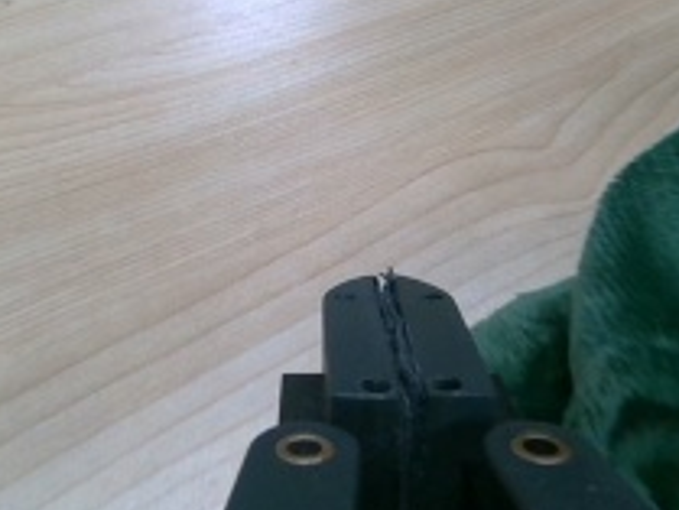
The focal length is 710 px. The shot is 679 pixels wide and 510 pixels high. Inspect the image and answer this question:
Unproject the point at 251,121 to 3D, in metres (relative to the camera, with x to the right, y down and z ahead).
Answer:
(-0.031, -0.047, 0.253)

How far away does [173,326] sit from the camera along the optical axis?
0.668 feet

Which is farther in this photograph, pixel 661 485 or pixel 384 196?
pixel 384 196

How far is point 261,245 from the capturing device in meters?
0.224

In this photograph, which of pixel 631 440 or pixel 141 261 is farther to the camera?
pixel 141 261

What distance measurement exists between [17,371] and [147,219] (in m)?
0.062

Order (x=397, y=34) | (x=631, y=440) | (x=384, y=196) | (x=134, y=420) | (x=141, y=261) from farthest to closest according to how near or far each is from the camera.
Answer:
(x=397, y=34) > (x=384, y=196) > (x=141, y=261) > (x=134, y=420) > (x=631, y=440)

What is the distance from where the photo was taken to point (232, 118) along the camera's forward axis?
0.829ft

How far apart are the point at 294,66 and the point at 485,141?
7.7cm

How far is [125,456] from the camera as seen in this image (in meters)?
0.180

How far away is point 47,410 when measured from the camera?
0.184 meters

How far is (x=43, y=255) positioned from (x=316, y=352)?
8.8cm

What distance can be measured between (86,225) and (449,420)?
17.1cm

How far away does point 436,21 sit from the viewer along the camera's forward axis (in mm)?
300

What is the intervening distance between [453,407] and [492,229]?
0.566 ft

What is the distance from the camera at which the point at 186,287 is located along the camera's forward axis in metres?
0.212

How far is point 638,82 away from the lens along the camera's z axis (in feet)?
0.975

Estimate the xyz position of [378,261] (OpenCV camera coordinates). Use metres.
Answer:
(0.012, 0.002, 0.228)

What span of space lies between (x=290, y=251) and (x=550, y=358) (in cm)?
9.2

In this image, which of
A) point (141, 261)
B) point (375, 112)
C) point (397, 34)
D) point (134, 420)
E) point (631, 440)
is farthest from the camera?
point (397, 34)

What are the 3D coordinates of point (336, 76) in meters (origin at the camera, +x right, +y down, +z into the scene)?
(-0.002, -0.068, 0.273)

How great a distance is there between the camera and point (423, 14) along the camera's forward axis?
30.2 cm

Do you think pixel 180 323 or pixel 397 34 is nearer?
pixel 180 323
